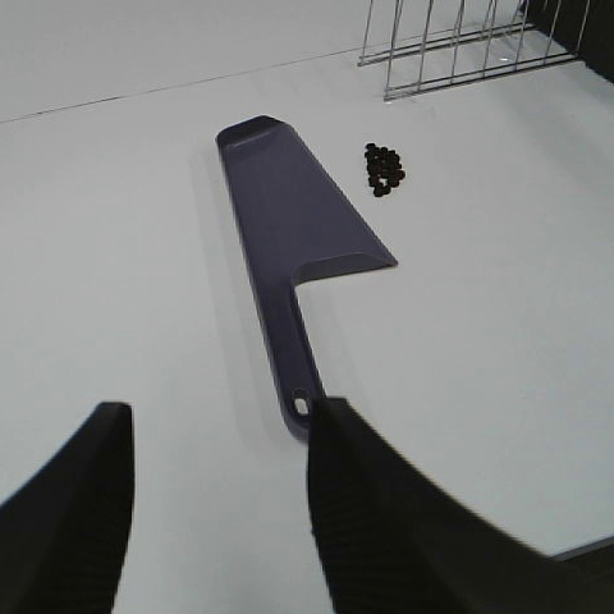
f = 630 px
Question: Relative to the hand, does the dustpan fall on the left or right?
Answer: Right

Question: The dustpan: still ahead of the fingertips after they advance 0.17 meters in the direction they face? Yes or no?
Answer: Yes

